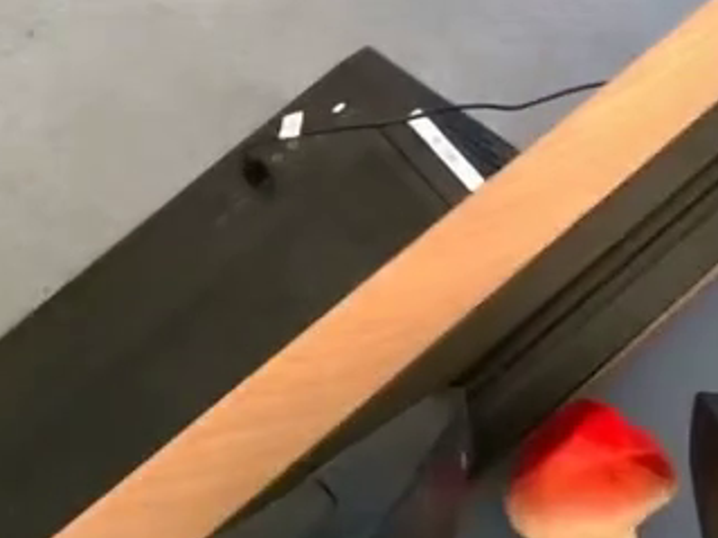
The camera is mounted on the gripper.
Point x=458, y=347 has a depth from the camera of 0.110 metres.
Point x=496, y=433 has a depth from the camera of 0.107 metres.
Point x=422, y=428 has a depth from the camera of 0.090 metres.
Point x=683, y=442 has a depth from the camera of 0.114 metres.
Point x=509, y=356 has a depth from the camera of 0.110 metres.
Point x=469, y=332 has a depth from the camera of 0.109 metres.
